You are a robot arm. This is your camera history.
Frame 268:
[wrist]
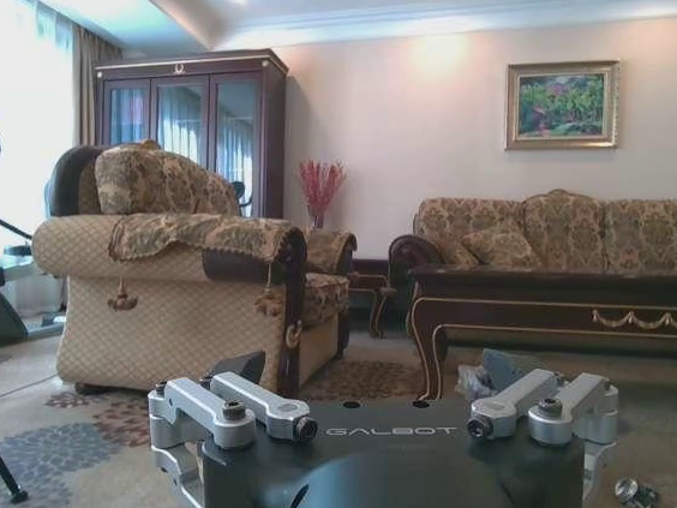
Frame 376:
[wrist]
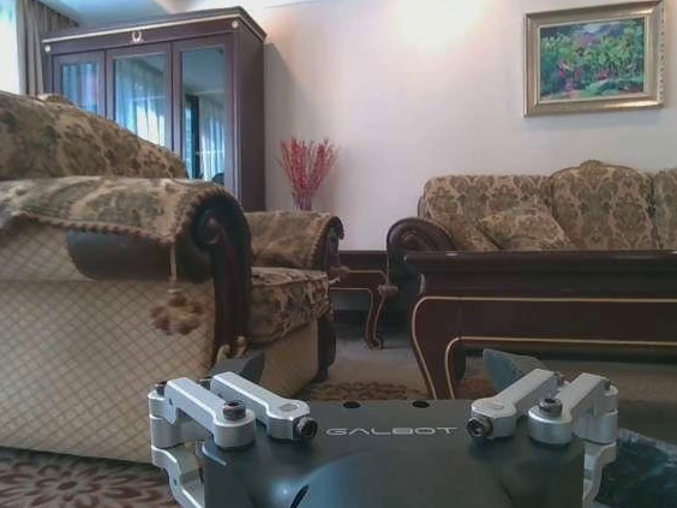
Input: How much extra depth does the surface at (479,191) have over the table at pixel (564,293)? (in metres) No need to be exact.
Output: 1.8 meters.
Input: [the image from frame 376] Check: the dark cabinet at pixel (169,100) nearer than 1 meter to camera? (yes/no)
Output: No
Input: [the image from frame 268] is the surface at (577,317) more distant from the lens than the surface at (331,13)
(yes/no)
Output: No
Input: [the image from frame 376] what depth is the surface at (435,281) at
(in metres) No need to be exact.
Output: That's 1.1 meters.
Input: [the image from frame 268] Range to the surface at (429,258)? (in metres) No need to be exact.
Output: Looks like 2.8 meters.
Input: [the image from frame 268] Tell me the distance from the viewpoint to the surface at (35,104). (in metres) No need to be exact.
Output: Somewhere near 3.6 meters.
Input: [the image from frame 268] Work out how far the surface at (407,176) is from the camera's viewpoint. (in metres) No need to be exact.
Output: About 3.8 meters from the camera.
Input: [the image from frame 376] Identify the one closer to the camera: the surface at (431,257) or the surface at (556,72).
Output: Going with the surface at (431,257).
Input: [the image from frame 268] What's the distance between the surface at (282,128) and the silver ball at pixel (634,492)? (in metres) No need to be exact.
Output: About 3.5 meters apart.
